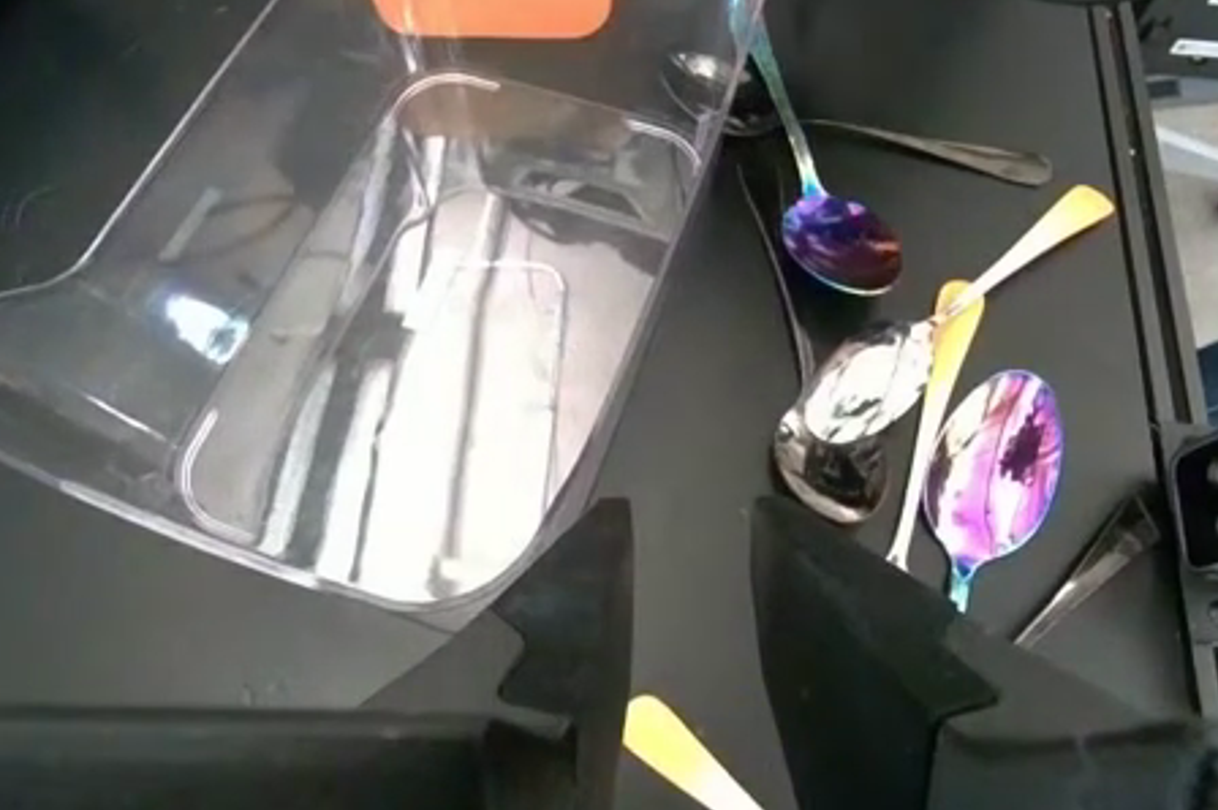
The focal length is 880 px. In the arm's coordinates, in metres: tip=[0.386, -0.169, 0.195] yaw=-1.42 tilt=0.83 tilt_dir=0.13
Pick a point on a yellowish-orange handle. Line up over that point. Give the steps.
Yellowish-orange handle: pixel (681, 765)
Spot straight below the gripper: (623, 726)
Gap right in the image ~ 0.018 m
Gap up in the image ~ -0.012 m
Image right, in the arm's axes = (cos(yaw), sin(yaw)) = (cos(-1.42), sin(-1.42)) = (0.150, -0.989)
Image up, in the arm's axes = (-sin(yaw), cos(yaw)) = (0.989, 0.150)
Move = gap right * image right + gap up * image up = 0.018 * (0.150, -0.989) + (-0.012) * (0.989, 0.150) = (-0.009, -0.020) m
Target = tip + move = (0.386, -0.169) + (-0.009, -0.020) = (0.377, -0.189) m
Distance to move = sqrt((-0.009)**2 + (-0.020)**2) = 0.022 m
Lined up before moving (within 0.02 m)? 0.022 >= 0.02, so no
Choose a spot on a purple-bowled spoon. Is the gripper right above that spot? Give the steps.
Purple-bowled spoon: pixel (993, 458)
Spot straight below the gripper: (623, 726)
Gap right in the image ~ 0.127 m
Gap up in the image ~ 0.085 m
Image right, in the arm's axes = (cos(yaw), sin(yaw)) = (cos(-1.42), sin(-1.42)) = (0.150, -0.989)
Image up, in the arm's axes = (-sin(yaw), cos(yaw)) = (0.989, 0.150)
Move = gap right * image right + gap up * image up = 0.127 * (0.150, -0.989) + 0.085 * (0.989, 0.150) = (0.103, -0.113) m
Target = tip + move = (0.386, -0.169) + (0.103, -0.113) = (0.489, -0.282) m
Distance to move = sqrt(0.103**2 + (-0.113)**2) = 0.153 m
Lined up (within 0.02 m)? 0.153 >= 0.02, so no
